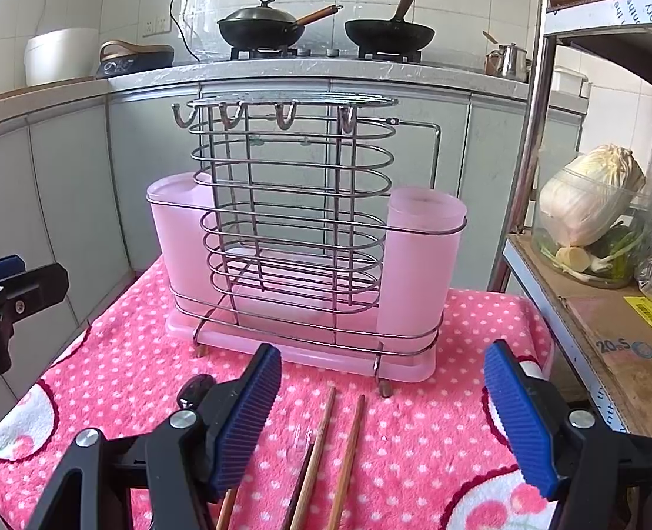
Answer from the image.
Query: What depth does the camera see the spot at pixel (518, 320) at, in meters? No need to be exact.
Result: It's 0.37 meters away.
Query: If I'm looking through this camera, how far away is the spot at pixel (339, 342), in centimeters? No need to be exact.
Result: Roughly 31 centimeters.
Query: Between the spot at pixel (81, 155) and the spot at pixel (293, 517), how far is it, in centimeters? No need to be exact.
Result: That's roughly 116 centimeters.
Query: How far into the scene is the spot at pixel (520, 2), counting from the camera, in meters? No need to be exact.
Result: Maybe 1.09 meters.
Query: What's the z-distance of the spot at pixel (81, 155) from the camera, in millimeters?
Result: The camera is 920 millimeters from the spot at pixel (81, 155).
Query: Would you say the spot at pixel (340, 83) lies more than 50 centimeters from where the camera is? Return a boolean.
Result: True
